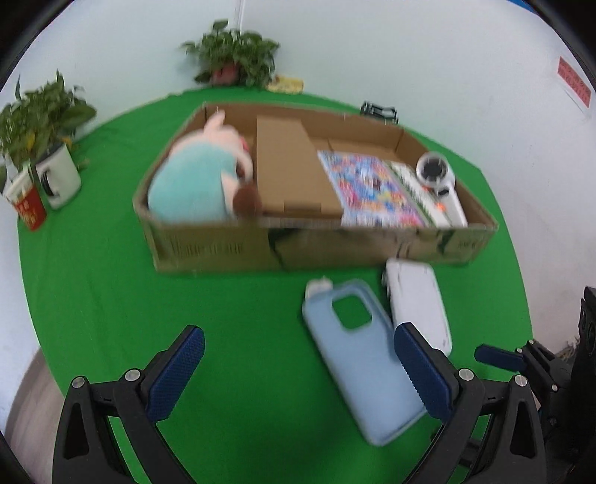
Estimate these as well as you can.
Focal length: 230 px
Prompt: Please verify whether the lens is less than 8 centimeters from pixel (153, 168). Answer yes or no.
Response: no

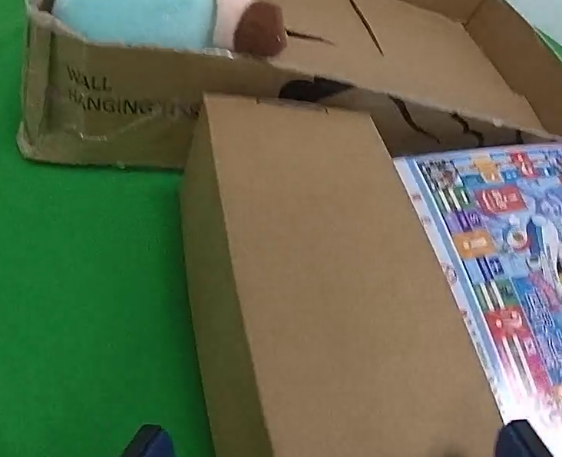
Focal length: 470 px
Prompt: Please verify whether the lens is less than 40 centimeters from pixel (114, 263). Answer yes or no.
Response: yes

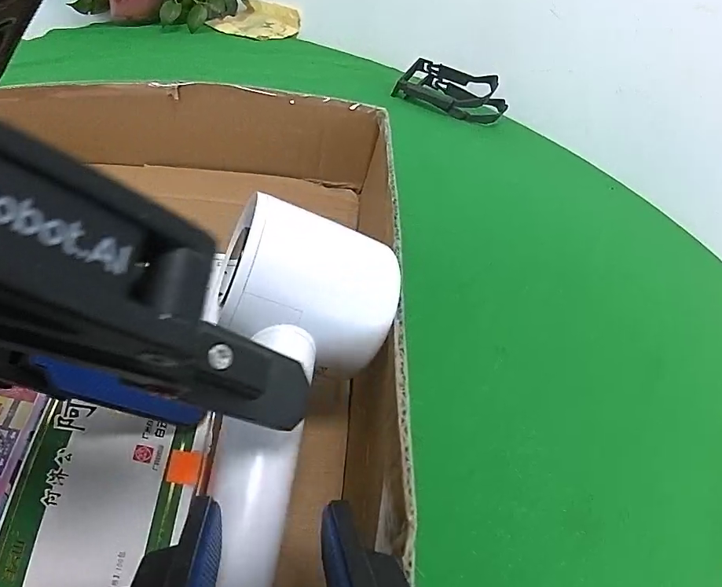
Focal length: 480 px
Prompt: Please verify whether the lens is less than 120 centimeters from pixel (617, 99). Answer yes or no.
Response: yes

